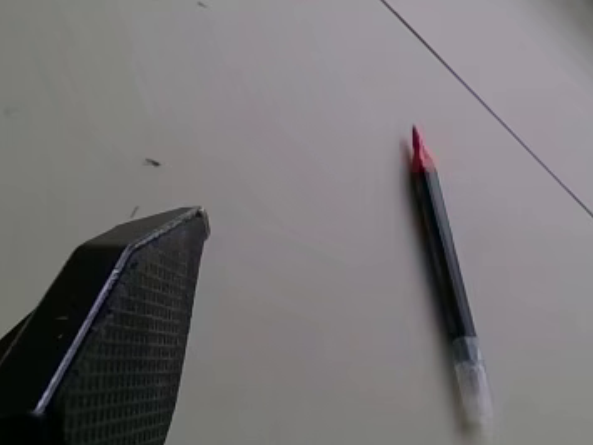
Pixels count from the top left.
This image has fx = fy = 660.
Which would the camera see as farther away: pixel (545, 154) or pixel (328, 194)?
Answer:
pixel (545, 154)
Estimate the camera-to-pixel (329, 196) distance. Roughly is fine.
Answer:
29 cm
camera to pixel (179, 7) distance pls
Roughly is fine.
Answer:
32 cm
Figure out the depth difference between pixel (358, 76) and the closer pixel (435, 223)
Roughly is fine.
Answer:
5 cm
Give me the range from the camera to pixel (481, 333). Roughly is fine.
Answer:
28 cm
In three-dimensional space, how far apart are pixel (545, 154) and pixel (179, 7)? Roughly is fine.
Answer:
22 cm
